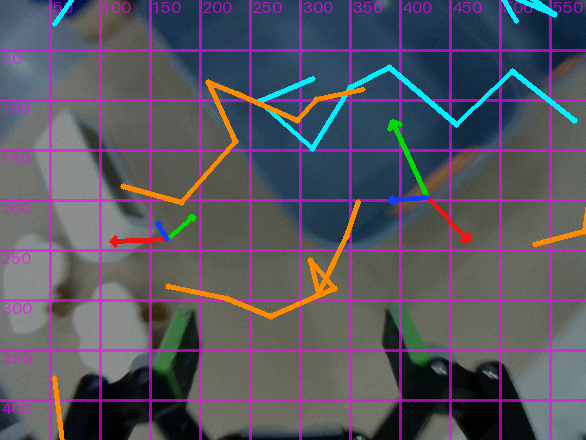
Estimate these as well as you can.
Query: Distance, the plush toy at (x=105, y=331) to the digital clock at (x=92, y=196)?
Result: 11.8 cm.
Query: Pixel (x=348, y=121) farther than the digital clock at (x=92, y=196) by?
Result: 6.6 cm.
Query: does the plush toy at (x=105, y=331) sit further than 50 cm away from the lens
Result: No.
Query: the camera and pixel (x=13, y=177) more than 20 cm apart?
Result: Yes.
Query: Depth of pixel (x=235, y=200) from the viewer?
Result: 28.8 cm.
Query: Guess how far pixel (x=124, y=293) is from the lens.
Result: 25.7 cm.
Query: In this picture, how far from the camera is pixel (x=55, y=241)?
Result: 29.1 cm.
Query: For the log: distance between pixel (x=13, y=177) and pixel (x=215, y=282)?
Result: 29.7 cm.
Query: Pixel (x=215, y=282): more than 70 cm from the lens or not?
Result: No.
